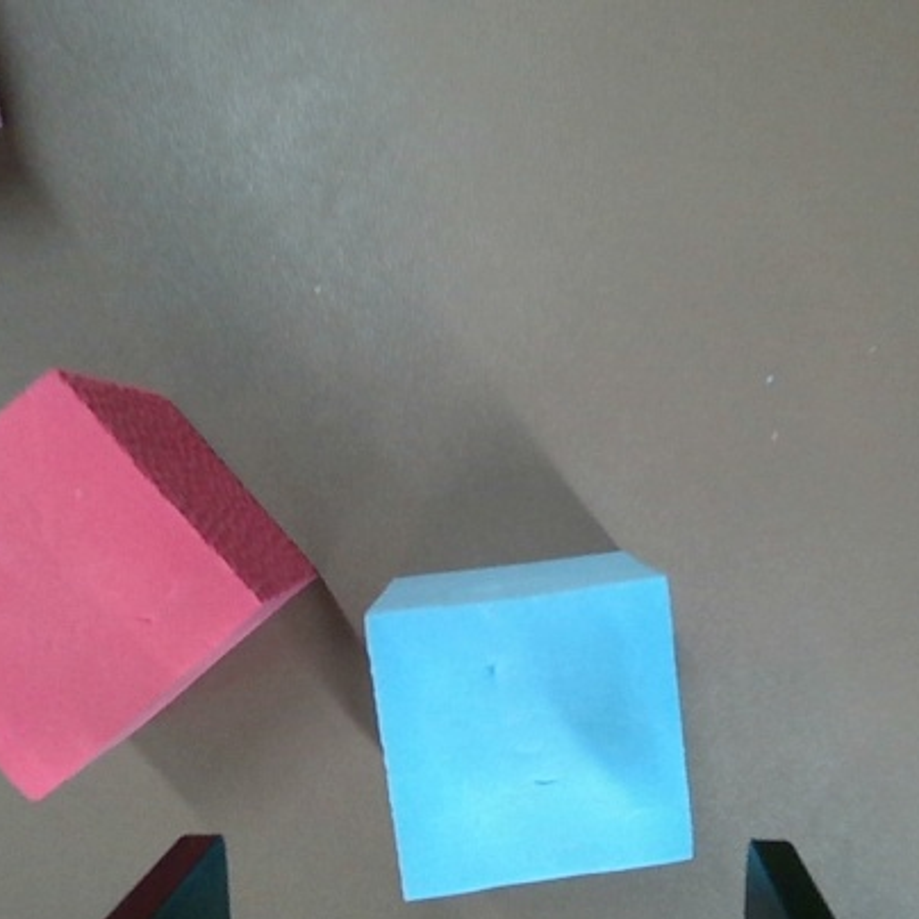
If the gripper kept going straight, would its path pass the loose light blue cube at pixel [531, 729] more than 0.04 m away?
no

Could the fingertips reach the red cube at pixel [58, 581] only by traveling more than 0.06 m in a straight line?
yes

